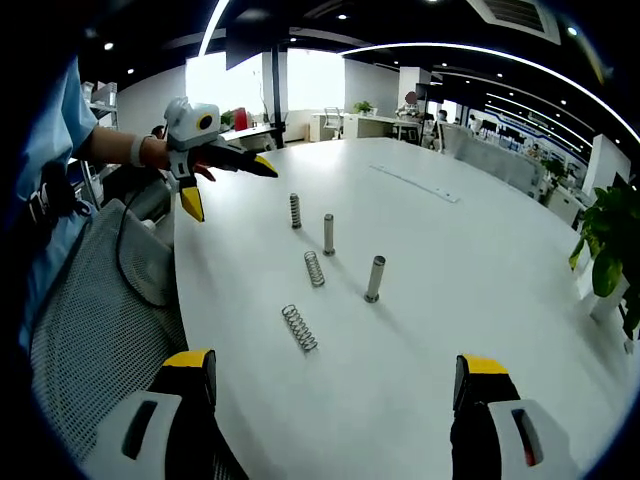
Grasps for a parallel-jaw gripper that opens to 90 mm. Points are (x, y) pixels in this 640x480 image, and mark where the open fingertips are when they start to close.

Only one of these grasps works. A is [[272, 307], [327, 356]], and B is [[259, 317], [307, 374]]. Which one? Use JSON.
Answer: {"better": "A", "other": "misses"}

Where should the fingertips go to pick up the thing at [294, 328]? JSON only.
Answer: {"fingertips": [[287, 305], [317, 355]]}

